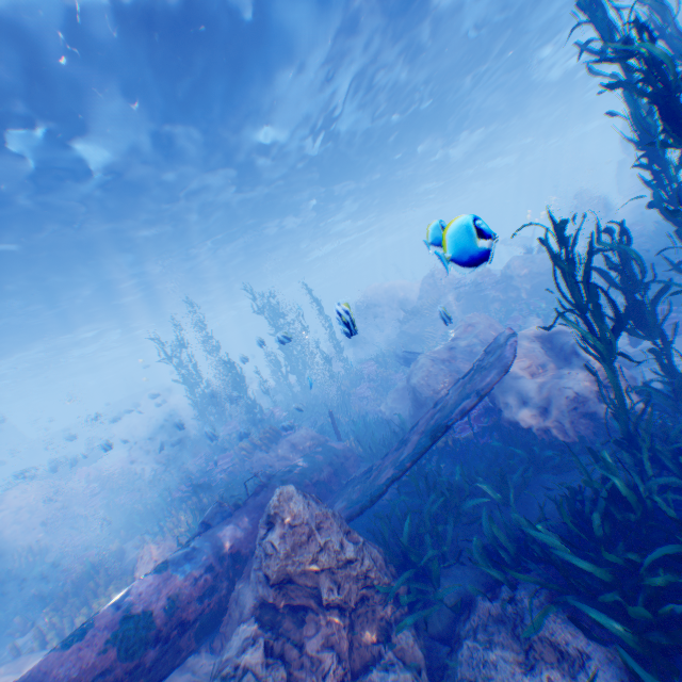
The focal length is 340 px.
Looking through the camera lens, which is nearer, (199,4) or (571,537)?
(571,537)

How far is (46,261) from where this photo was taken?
16312mm

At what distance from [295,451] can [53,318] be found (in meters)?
22.3

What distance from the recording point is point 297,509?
4992mm

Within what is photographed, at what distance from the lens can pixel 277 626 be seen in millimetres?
4918

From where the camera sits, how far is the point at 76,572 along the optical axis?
36.0 feet

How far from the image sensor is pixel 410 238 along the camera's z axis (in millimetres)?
70312

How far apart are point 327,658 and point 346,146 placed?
20835mm

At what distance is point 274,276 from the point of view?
146 ft

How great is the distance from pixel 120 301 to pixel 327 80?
22459 millimetres

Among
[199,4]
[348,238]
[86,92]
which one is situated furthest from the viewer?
[348,238]

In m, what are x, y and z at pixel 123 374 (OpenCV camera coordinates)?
(-45.29, 6.98, 70.88)

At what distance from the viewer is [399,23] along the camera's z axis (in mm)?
11945

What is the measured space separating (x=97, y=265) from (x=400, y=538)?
2121cm

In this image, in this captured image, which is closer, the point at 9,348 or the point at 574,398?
the point at 574,398

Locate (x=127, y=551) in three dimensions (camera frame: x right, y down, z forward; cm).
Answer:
(-767, 756, 1224)

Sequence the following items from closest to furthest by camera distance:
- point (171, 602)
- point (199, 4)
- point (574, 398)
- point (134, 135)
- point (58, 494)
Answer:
point (171, 602) → point (574, 398) → point (199, 4) → point (134, 135) → point (58, 494)

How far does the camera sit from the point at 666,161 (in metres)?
5.44

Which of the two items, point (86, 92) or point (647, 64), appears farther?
point (86, 92)

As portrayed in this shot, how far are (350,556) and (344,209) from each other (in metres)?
29.3

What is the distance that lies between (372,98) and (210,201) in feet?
30.9

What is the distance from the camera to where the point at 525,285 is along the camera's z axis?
16.7 meters

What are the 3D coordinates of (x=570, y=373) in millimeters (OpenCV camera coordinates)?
(4846, 686, 7195)
